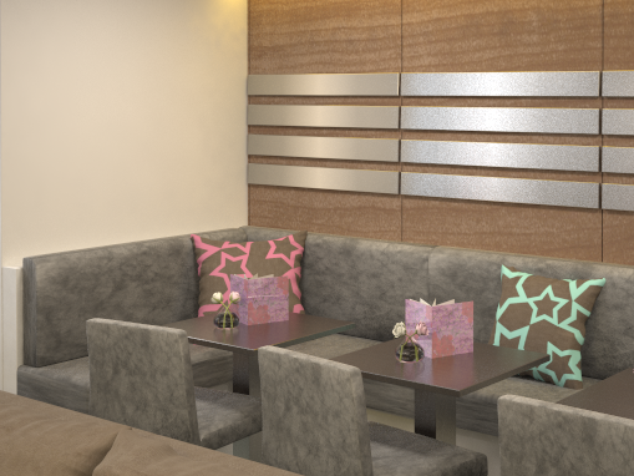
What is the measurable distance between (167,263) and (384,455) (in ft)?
5.64

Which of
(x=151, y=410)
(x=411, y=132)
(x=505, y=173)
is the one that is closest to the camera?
(x=151, y=410)

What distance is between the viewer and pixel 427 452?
10.3 feet

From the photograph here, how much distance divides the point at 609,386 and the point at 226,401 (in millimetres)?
1258

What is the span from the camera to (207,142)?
4.90 m

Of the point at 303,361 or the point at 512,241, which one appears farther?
the point at 512,241

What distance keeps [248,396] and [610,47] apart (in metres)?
1.75

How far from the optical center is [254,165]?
16.6ft

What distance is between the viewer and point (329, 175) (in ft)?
15.6

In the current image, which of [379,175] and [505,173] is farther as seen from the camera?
[379,175]

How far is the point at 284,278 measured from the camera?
3926 millimetres

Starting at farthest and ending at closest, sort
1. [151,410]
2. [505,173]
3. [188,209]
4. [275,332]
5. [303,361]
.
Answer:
1. [188,209]
2. [505,173]
3. [275,332]
4. [151,410]
5. [303,361]

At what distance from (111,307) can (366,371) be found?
147 cm

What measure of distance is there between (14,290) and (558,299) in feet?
6.43

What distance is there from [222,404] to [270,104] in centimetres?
176

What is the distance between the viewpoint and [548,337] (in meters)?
3.79

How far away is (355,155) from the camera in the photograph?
466 cm

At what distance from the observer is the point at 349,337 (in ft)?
14.9

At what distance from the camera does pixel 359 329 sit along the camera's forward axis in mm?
4537

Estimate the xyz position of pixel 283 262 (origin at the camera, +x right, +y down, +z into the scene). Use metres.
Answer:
(-0.14, 0.10, 4.56)

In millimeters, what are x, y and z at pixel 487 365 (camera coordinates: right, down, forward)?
(503, 373, 3283)

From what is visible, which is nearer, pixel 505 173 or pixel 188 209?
pixel 505 173

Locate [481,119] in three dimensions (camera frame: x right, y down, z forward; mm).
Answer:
(639, -460, 4232)
